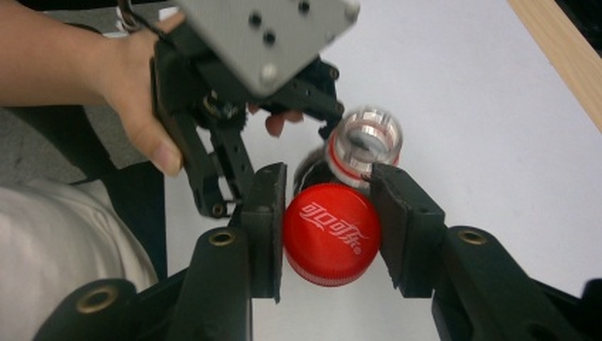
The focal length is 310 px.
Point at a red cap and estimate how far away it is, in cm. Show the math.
Location: (331, 232)
Endpoints: (332, 183), (332, 286)
Size in pixels = 286 - 183 = 103 px
Real size ~ 2.9 cm
Distance from the camera = focal length * real size / size in pixels = 310 * 2.9 / 103 = 8.7 cm
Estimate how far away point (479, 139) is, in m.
0.349
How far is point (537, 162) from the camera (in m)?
0.338
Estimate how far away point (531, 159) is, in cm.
33.9
